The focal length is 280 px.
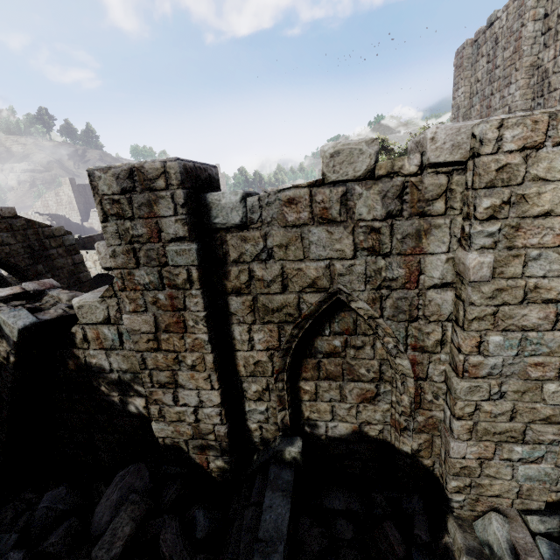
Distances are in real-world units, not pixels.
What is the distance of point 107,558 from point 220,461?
1815mm

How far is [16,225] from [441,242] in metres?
14.6

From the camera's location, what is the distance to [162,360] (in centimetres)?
432

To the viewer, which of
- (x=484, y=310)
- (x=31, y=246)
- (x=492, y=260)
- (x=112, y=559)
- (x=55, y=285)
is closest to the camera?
(x=492, y=260)

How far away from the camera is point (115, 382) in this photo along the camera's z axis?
16.6ft

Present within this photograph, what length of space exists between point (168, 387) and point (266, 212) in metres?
3.15

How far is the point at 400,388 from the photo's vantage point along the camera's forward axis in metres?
4.23

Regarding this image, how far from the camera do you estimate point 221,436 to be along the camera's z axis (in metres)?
4.55

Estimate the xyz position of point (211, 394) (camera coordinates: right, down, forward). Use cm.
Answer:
(-107, 178, 436)

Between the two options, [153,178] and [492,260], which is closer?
[492,260]

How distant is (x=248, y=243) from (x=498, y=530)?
5.12m

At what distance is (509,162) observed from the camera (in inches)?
112

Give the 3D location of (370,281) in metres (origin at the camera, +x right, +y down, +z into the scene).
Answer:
(1.22, 0.02, 3.78)

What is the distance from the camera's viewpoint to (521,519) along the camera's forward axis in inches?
153

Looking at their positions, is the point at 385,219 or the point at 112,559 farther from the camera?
the point at 112,559

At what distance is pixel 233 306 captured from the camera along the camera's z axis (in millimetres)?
4238

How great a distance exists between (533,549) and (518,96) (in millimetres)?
13064

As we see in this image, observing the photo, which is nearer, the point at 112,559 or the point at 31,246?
the point at 112,559

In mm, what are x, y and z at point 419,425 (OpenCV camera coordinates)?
(2151, 2246, 4316)

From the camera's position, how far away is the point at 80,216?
45.2 m

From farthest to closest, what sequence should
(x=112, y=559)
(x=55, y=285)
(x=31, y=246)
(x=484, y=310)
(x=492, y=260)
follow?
(x=31, y=246) > (x=55, y=285) > (x=112, y=559) > (x=484, y=310) > (x=492, y=260)

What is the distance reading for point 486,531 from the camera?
389 centimetres

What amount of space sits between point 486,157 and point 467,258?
1055 millimetres
